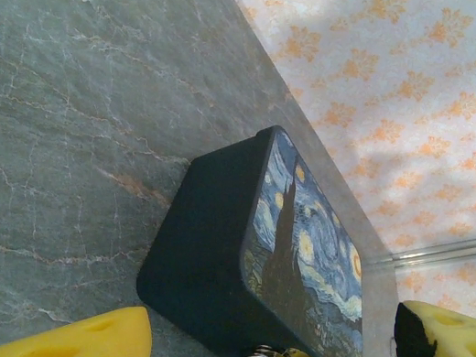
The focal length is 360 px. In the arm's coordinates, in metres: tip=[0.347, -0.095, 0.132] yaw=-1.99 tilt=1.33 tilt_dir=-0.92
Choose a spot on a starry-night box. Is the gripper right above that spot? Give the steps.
Starry-night box: at (252, 265)
Going straight down, the gripper lands at: (10, 354)
Offset right in the image ≈ 0.058 m
Offset up in the image ≈ 0.044 m
Image right, in the arm's axes = (cos(yaw), sin(yaw)) = (cos(-1.99), sin(-1.99)) = (-0.407, -0.913)
Image up, in the arm's axes = (-sin(yaw), cos(yaw)) = (0.913, -0.407)
Move = offset right * image right + offset up * image up = 0.058 * (-0.407, -0.913) + 0.044 * (0.913, -0.407) = (0.017, -0.071) m
Target = tip + move = (0.347, -0.095) + (0.017, -0.071) = (0.364, -0.166) m
Distance to move = sqrt(0.017^2 + (-0.071)^2) = 0.073 m
Lined up (within 0.02 m)? 0.073 >= 0.02, so no
